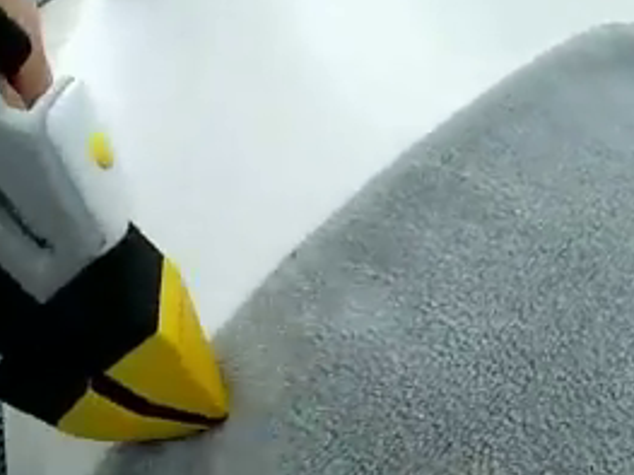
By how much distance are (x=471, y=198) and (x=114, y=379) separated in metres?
0.124

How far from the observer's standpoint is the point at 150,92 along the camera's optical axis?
28.2cm

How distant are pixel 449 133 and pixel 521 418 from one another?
11.5cm

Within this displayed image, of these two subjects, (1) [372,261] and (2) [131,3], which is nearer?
(1) [372,261]

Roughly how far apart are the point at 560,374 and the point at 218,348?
104 millimetres

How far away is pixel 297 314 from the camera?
156 mm

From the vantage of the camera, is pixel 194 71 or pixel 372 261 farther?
pixel 194 71

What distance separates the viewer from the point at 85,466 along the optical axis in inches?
5.99

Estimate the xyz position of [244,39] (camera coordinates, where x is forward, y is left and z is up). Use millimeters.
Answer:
(290, 51, 117)

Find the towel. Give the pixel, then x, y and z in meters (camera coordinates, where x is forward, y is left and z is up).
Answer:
[615, 343], at (0.122, -0.083, -0.028)

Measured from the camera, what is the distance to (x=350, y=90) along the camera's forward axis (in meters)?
0.229

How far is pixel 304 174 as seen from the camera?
7.86 inches

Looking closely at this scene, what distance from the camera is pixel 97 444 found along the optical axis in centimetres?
15.5

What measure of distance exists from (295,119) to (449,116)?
6.7 cm

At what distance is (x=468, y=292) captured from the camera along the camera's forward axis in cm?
14.5

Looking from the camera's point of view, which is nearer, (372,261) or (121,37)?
(372,261)

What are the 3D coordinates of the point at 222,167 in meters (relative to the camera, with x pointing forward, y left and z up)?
(0.217, 0.041, 0.030)

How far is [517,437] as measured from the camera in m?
0.115
